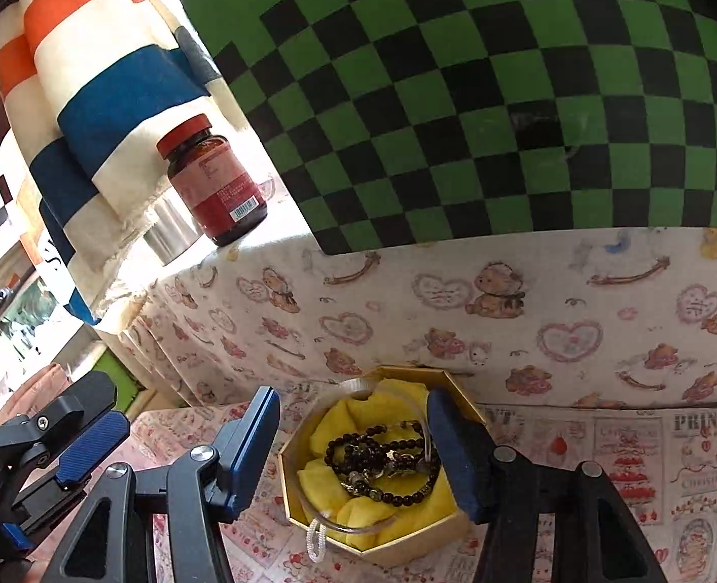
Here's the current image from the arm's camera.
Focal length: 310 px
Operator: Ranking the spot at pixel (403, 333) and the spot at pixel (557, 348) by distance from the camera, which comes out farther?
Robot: spot at pixel (403, 333)
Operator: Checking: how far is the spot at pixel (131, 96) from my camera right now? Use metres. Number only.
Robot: 0.144
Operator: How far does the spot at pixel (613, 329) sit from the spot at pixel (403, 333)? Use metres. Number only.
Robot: 0.117
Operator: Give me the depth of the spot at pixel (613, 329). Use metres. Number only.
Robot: 0.111
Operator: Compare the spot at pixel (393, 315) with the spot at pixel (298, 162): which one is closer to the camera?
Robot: spot at pixel (298, 162)
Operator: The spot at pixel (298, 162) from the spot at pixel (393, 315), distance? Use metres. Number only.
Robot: 0.099
